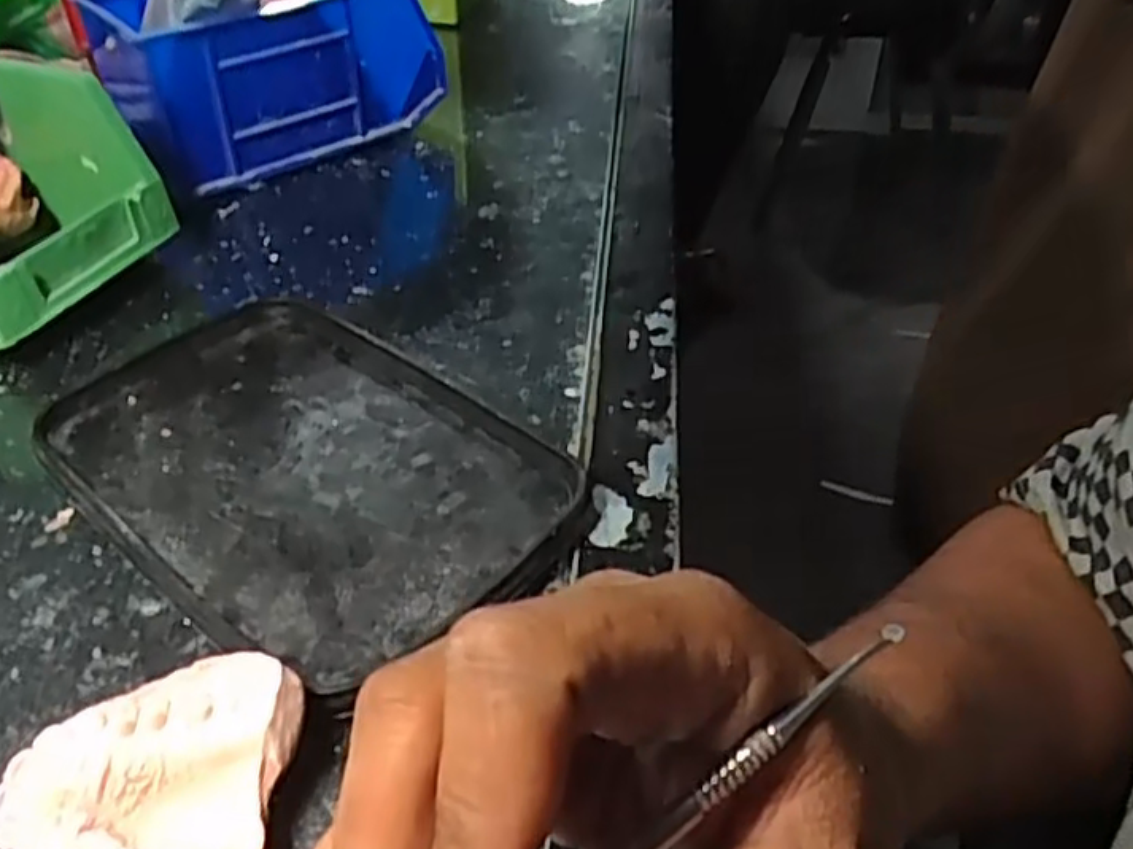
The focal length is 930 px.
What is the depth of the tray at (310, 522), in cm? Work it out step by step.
Endpoints: (120, 364), (504, 600)
Real size ≈ 15.5 cm
Size in the image = √((504 − 120)² + (600 − 364)²) = 451 px
Depth = focal length × real size ÷ size in the image = 930 × 15.5 ÷ 451 = 32.0 cm
